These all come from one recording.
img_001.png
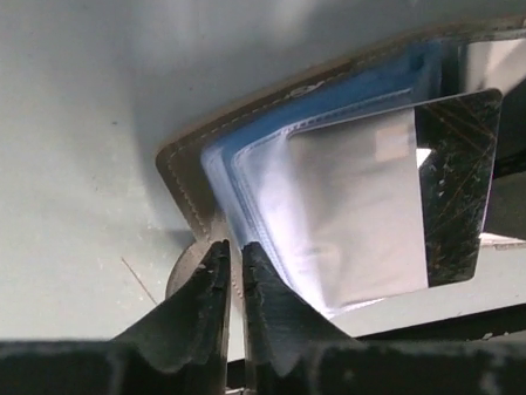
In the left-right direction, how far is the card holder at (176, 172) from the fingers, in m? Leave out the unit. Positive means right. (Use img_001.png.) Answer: -0.017
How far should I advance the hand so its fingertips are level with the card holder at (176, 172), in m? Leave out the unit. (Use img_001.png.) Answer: 0.015
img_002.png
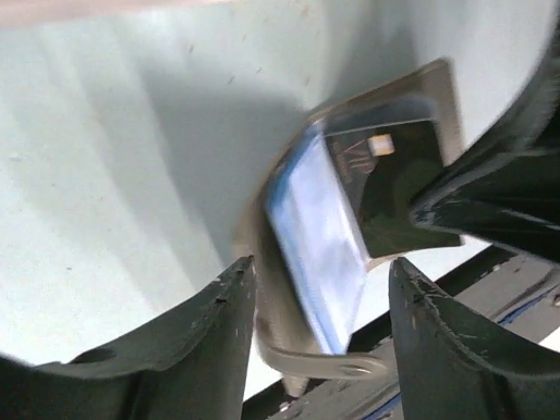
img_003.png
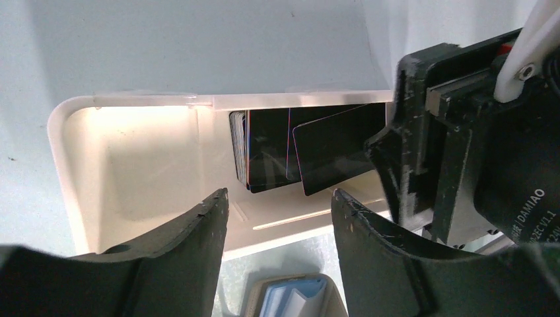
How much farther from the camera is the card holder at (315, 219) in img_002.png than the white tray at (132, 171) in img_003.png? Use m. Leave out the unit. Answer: 0.037
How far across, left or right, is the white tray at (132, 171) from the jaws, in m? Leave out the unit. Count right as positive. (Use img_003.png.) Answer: -0.099
